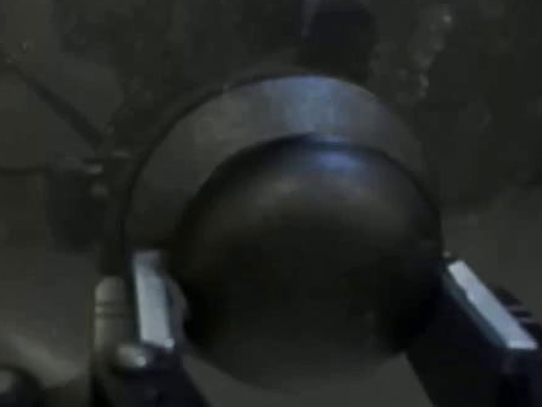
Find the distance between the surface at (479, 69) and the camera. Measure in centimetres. Approx. 17.3 centimetres.
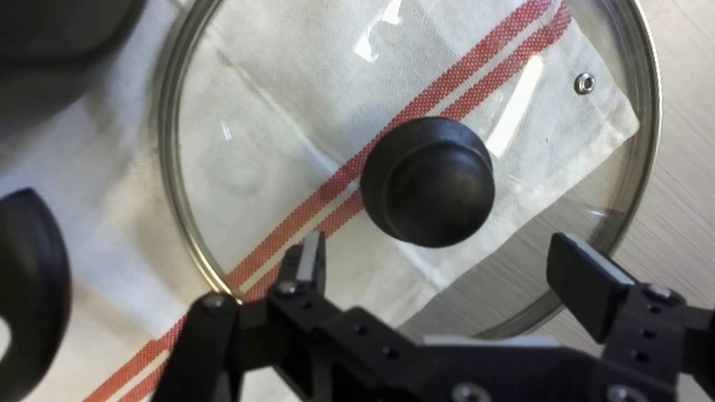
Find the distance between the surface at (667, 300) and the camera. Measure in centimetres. Approx. 11.2 centimetres.
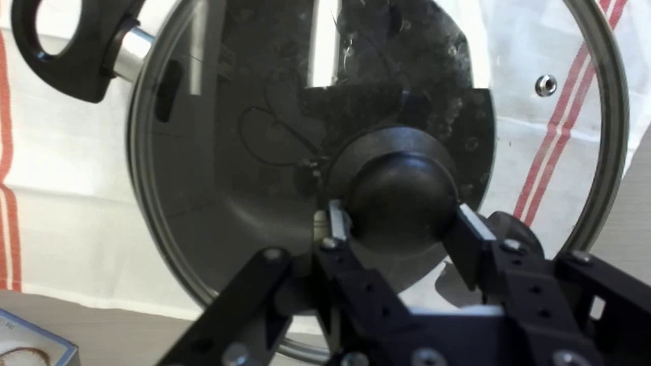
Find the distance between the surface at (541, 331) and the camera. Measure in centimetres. Approx. 8.0 centimetres.
